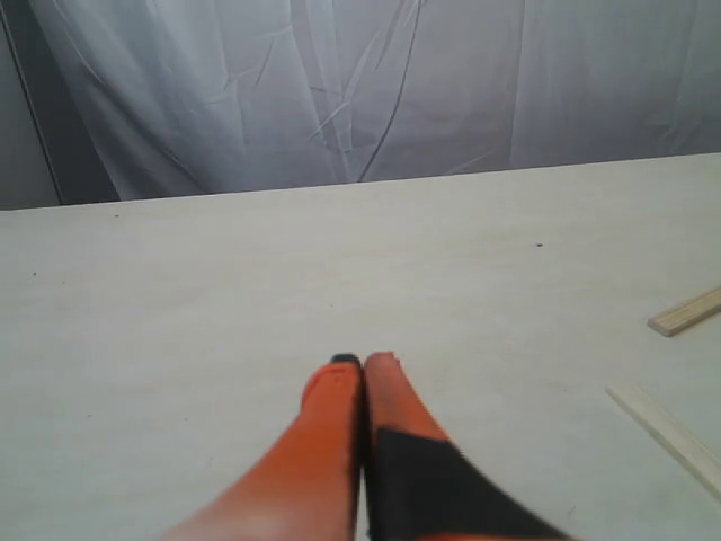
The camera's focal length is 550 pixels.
* **the point at 592,204 camera range:** 63.8 centimeters
* **the point at 89,358 depth estimate:** 42.5 centimeters
* **the point at 688,399 depth from viewpoint:** 37.3 centimeters
* **the point at 546,178 depth (from camera):** 71.1 centimeters
* **farther item, the point at 279,508 vs the point at 154,286:** The point at 154,286
* **the point at 154,286 to the point at 89,358 straight line:** 9.8 centimeters
* **the point at 44,109 distance from viewpoint:** 83.6 centimeters
* **d(the point at 546,178, the point at 279,508):** 70.3 centimeters
